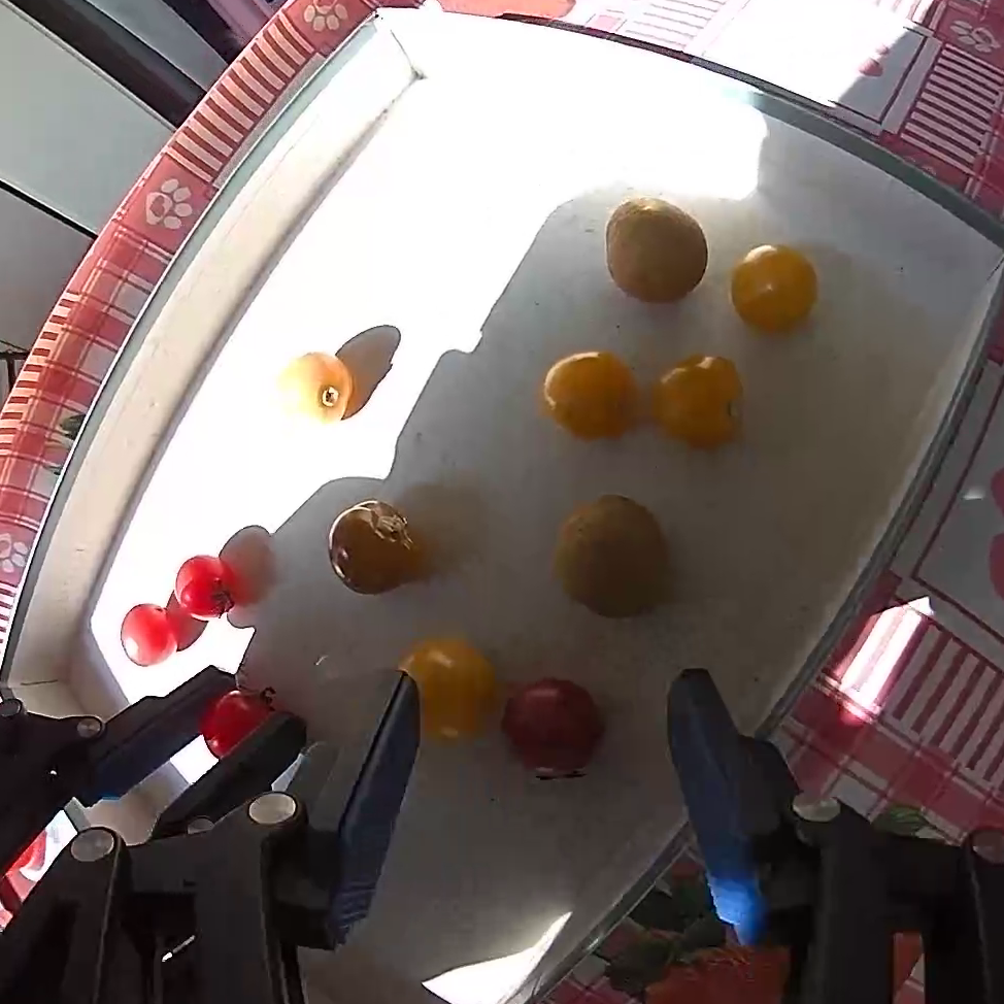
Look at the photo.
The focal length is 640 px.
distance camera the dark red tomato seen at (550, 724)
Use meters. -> 0.134 meters
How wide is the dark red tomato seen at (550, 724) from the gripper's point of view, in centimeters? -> 2.3 centimeters
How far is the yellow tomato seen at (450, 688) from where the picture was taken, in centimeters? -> 14.2 centimeters
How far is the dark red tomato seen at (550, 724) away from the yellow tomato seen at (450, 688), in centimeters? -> 2.5 centimeters
